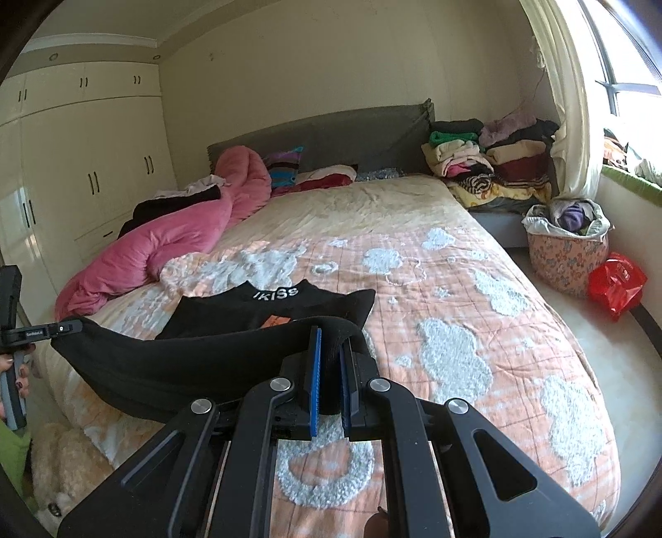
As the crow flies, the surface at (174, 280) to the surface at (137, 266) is 0.21 m.
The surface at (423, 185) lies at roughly 1.33 m from the camera.
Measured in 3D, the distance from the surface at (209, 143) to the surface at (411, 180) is 2.14 m.
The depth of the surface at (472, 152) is 1.28 m.
